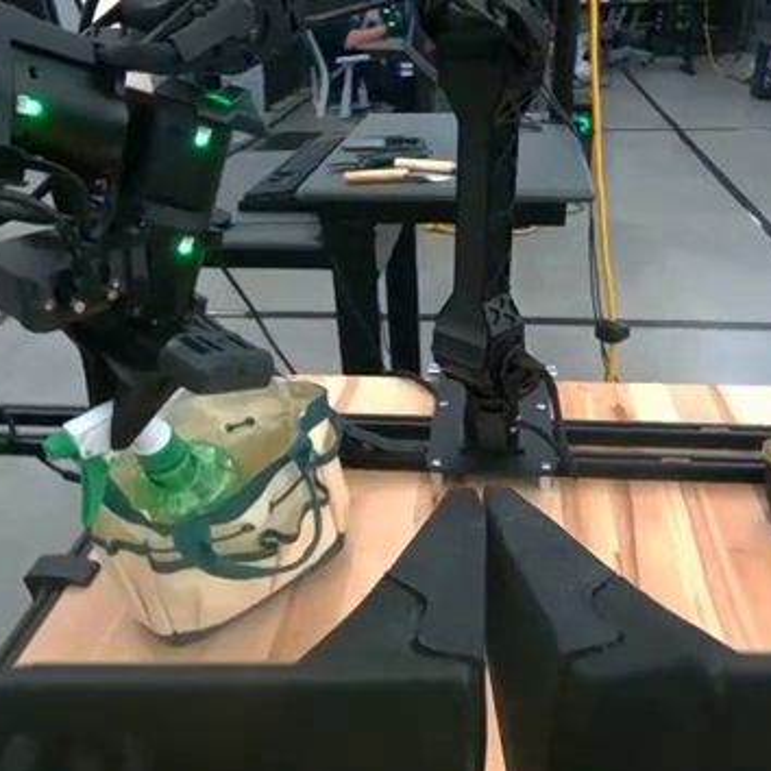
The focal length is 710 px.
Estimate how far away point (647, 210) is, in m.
4.109
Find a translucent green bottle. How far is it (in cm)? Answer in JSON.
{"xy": [168, 471], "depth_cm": 48.3}
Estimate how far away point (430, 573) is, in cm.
7.4
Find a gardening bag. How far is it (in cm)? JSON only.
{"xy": [221, 547], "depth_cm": 48.4}
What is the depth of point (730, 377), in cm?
253.4
